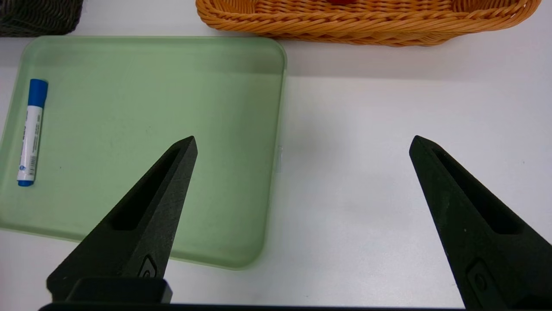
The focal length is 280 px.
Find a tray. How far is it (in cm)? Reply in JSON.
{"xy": [151, 86], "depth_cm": 36.4}
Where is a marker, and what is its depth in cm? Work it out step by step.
Pixel: (30, 132)
Endpoints: (25, 186), (39, 79)
Span in pixels = sqrt((39 - 25)**2 + (186 - 79)**2) = 108 px
Real span ~ 14.5 cm
Distance = focal length * real span / span in pixels = 280 * 14.5 / 108 = 37.6 cm
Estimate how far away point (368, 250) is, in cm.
29.1
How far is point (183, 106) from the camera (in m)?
0.351
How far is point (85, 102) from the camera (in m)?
0.377
